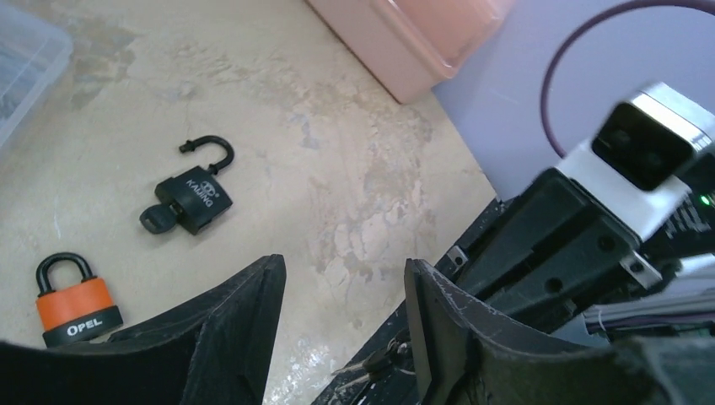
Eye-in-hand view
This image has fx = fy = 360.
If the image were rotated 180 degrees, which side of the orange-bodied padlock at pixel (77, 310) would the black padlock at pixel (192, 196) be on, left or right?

left

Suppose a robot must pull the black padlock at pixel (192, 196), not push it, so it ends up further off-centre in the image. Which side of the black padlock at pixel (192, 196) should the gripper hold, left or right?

left

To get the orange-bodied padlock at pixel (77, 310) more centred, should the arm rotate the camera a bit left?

yes

